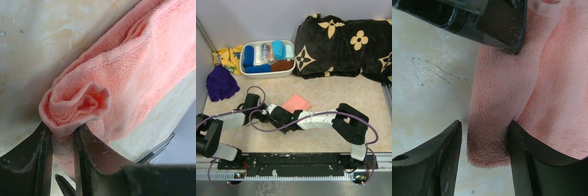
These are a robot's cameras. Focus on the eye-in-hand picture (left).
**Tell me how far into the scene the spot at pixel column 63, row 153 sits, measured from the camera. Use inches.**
about 5.6in

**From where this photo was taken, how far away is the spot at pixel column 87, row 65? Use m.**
about 0.129m

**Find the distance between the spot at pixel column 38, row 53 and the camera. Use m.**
about 0.106m

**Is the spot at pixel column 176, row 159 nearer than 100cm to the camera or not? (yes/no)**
yes

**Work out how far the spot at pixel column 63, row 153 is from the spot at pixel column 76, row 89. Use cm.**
about 4.5cm

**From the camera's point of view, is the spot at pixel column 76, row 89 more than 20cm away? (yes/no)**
no

